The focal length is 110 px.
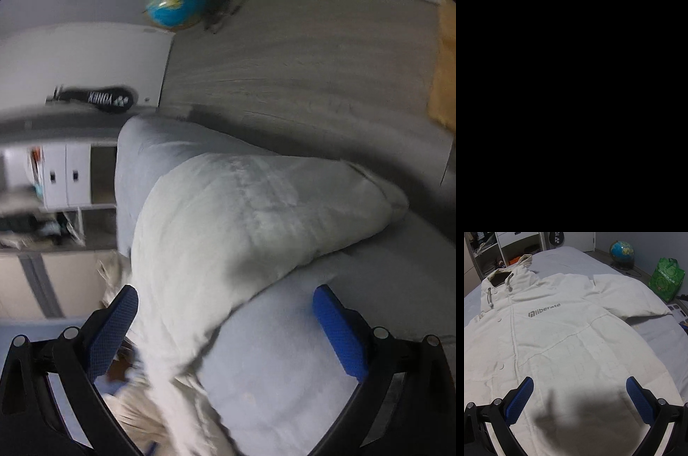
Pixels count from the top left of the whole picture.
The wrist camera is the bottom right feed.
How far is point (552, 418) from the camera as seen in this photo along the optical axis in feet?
0.46

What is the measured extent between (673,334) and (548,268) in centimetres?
59.1

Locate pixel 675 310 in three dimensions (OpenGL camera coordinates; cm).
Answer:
(97.1, 33.9, -75.7)

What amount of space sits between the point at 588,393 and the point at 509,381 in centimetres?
14.9

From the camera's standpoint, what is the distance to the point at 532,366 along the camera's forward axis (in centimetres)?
19.6

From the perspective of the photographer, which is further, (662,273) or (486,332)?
(662,273)

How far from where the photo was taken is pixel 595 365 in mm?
180

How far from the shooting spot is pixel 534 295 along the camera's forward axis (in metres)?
0.29

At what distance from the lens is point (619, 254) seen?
3.007 feet

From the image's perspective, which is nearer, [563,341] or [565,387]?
[565,387]

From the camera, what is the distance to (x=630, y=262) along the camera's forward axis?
1.05 m

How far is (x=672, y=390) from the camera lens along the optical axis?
134mm

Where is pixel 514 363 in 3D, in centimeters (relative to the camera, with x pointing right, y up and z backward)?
(-12.3, -3.9, -20.3)

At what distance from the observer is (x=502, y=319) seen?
0.27 m

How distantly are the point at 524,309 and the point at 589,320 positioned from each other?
0.18 m

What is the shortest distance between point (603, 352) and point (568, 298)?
16.6 centimetres

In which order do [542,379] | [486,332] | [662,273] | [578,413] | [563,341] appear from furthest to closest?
1. [662,273]
2. [486,332]
3. [563,341]
4. [542,379]
5. [578,413]
